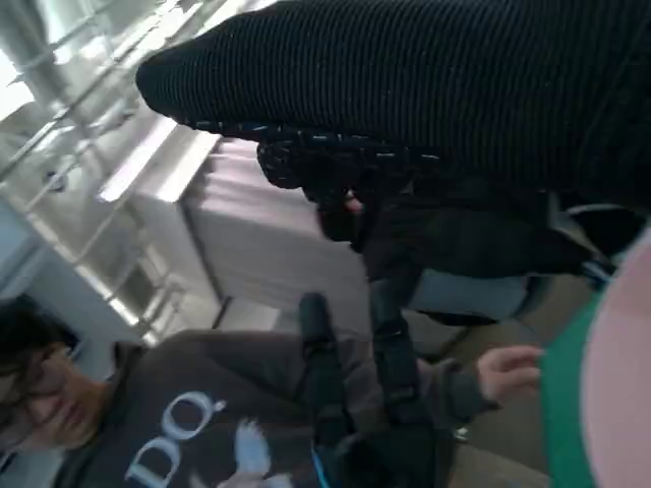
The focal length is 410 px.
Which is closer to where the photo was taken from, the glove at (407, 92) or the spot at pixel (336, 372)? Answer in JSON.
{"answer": "glove at (407, 92)"}
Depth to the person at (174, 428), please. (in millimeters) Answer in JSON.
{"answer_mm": 537}
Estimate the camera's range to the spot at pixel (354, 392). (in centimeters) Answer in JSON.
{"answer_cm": 57.3}
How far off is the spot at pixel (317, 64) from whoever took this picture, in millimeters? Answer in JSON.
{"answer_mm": 83}
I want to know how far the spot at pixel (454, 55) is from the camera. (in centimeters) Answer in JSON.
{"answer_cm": 7.5}
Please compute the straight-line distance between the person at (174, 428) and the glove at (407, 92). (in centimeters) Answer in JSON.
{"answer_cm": 57.6}
